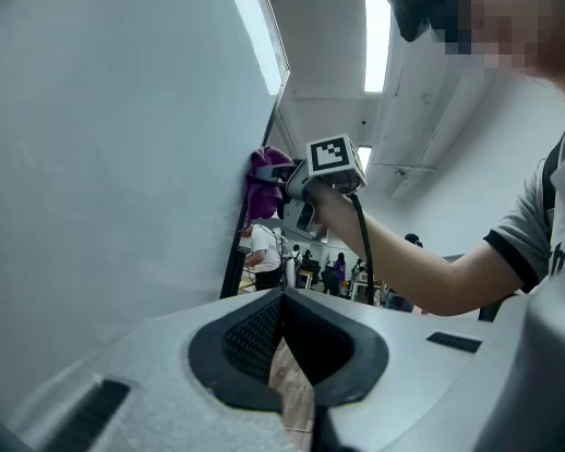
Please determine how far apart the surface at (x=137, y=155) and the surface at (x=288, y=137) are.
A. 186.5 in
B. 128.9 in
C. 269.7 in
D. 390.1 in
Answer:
B
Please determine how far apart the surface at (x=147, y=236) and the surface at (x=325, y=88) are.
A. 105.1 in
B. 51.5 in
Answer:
A
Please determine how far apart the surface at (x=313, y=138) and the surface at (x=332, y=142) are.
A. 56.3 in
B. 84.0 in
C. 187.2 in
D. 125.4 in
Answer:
D
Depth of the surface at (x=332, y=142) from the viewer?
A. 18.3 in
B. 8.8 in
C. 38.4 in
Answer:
B
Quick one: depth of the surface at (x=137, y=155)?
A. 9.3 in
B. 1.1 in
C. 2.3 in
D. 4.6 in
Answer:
D
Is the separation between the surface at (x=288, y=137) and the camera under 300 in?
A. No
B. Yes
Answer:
B
